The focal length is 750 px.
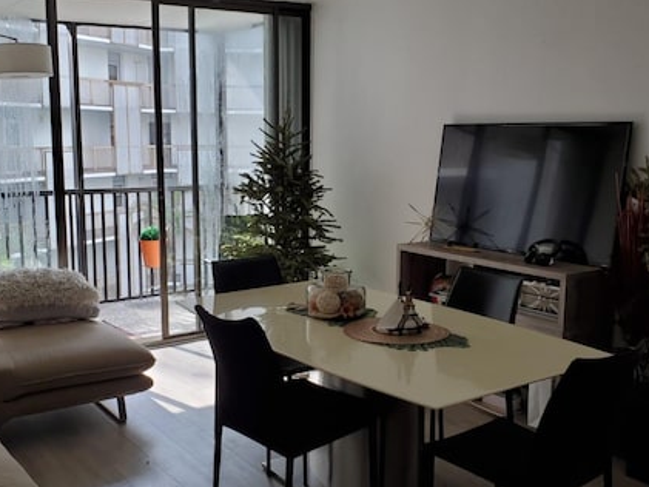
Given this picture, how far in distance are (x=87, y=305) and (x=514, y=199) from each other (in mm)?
2364

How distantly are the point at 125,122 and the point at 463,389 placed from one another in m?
3.79

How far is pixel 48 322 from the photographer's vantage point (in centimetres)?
385

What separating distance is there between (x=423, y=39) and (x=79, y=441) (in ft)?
10.1

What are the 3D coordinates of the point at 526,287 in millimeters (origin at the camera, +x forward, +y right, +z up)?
(3813, 1001, -219)

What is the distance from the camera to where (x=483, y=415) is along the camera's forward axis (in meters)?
3.91

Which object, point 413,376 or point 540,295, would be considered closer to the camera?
point 413,376

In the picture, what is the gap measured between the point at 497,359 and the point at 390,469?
618 millimetres

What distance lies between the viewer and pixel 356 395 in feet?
9.19

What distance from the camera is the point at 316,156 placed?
18.6 ft

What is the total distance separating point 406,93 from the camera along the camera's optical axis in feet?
16.0

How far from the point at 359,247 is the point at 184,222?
1.26 meters

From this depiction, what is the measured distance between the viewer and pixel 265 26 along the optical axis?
542 centimetres

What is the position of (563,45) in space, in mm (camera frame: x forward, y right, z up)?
(3922, 1213, 1009)

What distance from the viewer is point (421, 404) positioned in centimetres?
193

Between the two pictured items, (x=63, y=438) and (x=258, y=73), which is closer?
(x=63, y=438)

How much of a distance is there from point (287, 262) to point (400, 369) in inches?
111

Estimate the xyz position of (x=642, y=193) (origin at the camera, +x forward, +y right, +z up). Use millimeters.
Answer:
(3527, 1441, 228)

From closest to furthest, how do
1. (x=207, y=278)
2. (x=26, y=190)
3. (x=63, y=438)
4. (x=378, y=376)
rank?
1. (x=378, y=376)
2. (x=63, y=438)
3. (x=26, y=190)
4. (x=207, y=278)

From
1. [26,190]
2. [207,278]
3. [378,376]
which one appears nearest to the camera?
[378,376]

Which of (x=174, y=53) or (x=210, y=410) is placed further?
(x=174, y=53)

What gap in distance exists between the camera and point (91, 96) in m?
5.03

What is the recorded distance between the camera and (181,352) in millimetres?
4940
